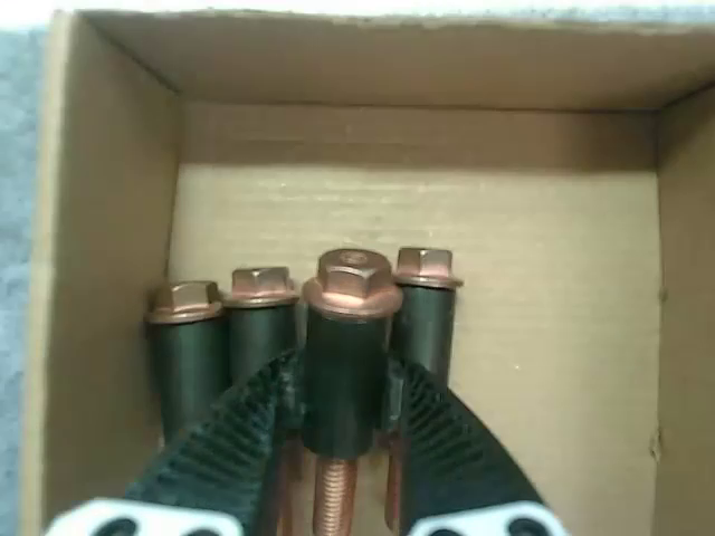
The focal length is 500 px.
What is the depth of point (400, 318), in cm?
13.0
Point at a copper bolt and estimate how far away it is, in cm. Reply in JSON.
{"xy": [336, 475], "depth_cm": 11.6}
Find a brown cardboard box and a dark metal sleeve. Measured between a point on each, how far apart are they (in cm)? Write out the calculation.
Brown cardboard box: at (215, 142), depth ≈ 14.8 cm
Dark metal sleeve: at (346, 351), depth ≈ 10.6 cm
Gap in the image plane ≈ 6.8 cm
Depth gap = 14.8 − 10.6 = 4.2 cm
Straight-line distance = √(gap in the image plane² + depth gap²) = √(6.8² + 4.2²) = 8.0 cm
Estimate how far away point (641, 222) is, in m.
0.148
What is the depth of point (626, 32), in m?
0.103
